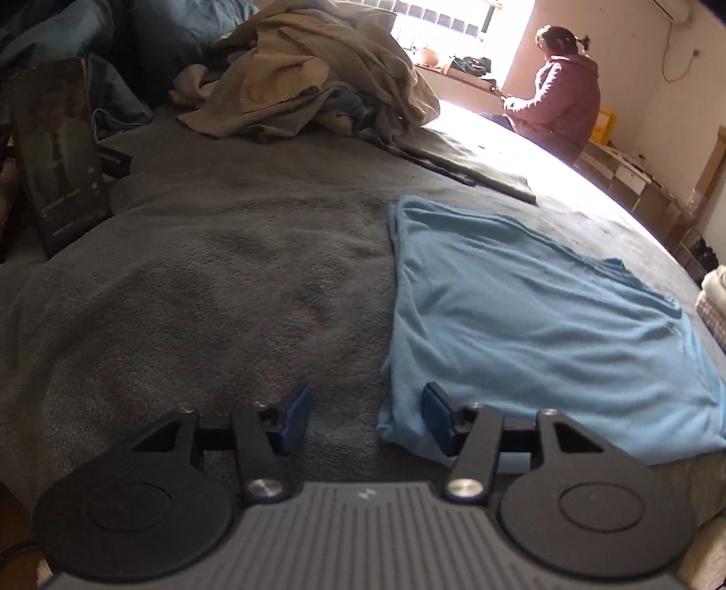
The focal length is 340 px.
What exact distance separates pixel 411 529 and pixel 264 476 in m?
0.033

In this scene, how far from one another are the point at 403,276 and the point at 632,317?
304 millimetres

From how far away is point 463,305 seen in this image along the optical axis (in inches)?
9.33

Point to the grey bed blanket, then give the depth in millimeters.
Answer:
(226,281), 204 millimeters

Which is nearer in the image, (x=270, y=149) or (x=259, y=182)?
(x=259, y=182)

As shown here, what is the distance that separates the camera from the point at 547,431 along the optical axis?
7.8cm

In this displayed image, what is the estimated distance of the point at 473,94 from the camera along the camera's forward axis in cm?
190.3

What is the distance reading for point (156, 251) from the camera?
19.5 centimetres

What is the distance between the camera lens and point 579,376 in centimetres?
22.6

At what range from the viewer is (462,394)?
180mm

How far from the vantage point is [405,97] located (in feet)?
1.695

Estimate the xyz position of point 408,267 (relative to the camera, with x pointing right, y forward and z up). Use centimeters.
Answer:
(3.2, 24.9, 3.3)

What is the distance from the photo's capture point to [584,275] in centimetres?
35.9

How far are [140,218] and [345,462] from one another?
242 mm

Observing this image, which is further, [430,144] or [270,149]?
[430,144]

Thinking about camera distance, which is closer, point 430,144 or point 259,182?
point 259,182

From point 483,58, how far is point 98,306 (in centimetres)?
298.8

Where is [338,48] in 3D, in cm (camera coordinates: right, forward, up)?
(-4.5, 44.8, 44.7)
